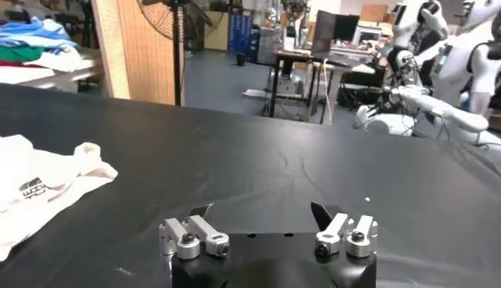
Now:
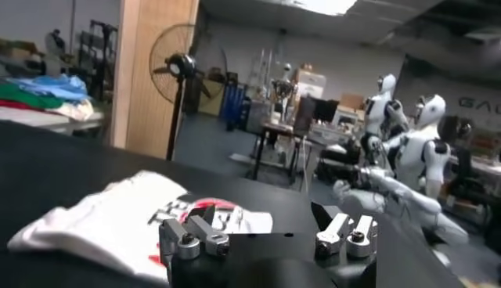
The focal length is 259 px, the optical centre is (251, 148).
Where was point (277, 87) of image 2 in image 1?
[287, 6]
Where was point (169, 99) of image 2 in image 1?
[166, 35]
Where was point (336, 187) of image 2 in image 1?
[359, 113]
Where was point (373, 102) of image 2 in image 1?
[404, 8]
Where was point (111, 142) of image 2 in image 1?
[110, 93]
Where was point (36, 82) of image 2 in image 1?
[4, 31]
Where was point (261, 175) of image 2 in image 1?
[278, 109]
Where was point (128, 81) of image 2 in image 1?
[114, 18]
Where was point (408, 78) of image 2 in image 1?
out of view
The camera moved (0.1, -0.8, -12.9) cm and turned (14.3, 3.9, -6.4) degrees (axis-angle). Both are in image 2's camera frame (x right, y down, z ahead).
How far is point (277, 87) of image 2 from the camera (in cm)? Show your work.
Match in image 1: (287, 6)
Lens distortion: small
Corrected for the turn = (287, 6) rotated by (-14.3, -3.9, 6.4) degrees = (277, 85)
Shift in y = 85 - 87 = -2 px, too small to triangulate
Depth ≈ 433.1 cm
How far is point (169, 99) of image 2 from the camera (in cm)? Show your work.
Match in image 1: (166, 35)
Lens distortion: small
Corrected for the turn = (166, 35) rotated by (-14.3, -3.9, 6.4) degrees = (162, 95)
Shift in x = 162 - 169 = -7 px, too small to triangulate
Depth ≈ 183.9 cm
